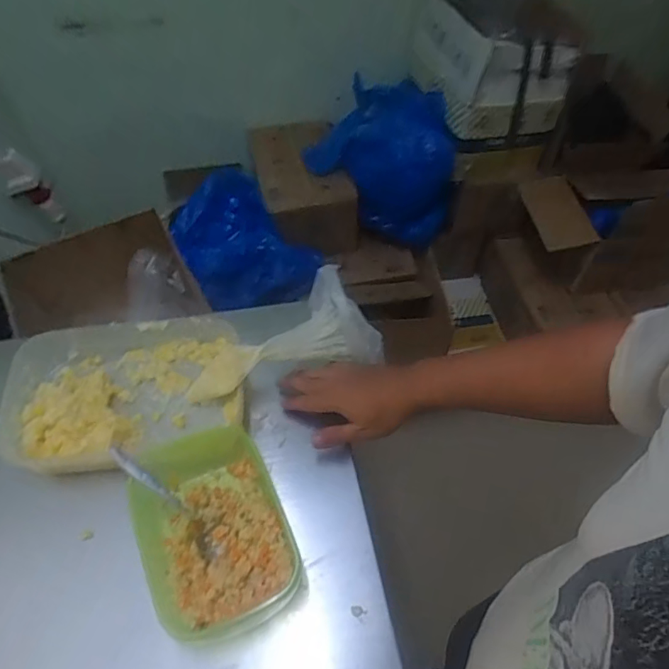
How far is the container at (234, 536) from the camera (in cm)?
51.1
